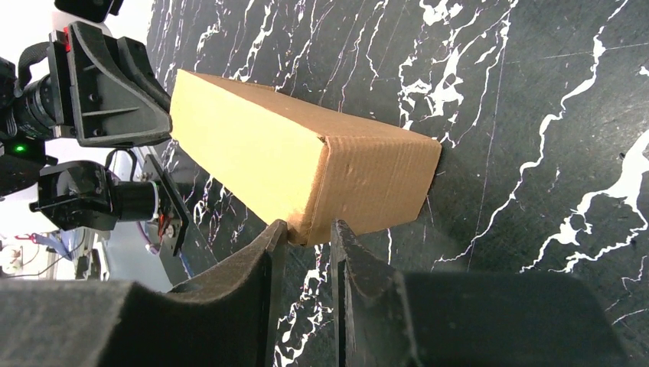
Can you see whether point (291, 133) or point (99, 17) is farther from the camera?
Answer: Point (99, 17) lies farther out.
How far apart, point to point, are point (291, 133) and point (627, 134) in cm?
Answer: Straight line: 14.3 cm.
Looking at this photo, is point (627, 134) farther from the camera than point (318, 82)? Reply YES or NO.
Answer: NO
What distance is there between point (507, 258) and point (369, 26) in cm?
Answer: 17.8 cm
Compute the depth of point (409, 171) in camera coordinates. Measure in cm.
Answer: The camera is 18.2 cm from point (409, 171).
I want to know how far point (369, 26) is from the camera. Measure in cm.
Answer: 23.8 cm or so.
